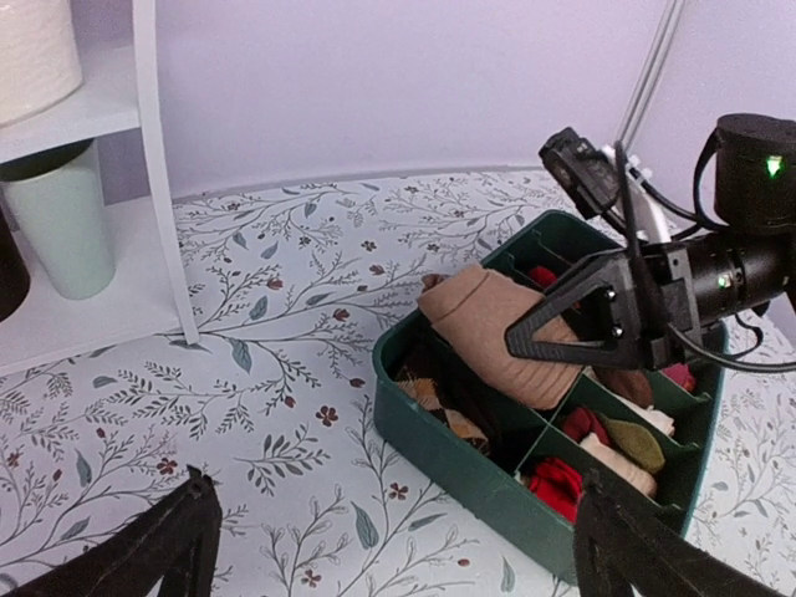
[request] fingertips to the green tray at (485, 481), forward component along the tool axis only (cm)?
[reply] 9.7 centimetres
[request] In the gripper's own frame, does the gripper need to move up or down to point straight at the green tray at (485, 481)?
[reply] Down
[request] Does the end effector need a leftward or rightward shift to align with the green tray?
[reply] Right
